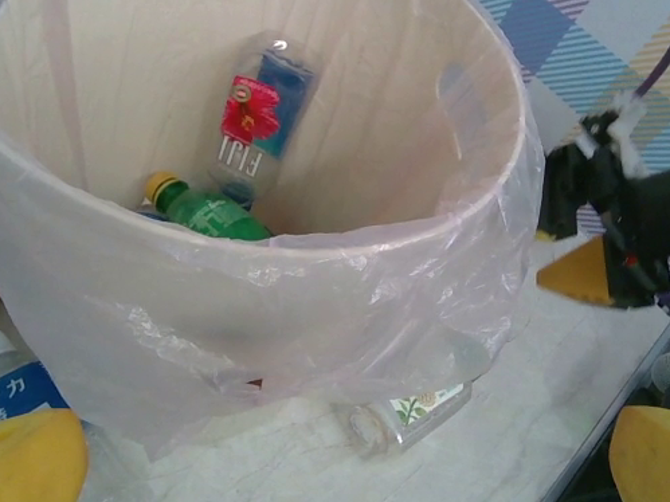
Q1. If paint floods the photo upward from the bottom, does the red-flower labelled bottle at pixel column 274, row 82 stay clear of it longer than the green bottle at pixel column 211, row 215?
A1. Yes.

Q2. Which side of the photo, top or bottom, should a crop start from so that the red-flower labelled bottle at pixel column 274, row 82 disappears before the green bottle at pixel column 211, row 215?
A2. Top.

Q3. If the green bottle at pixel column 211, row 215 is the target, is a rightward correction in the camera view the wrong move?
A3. Yes.

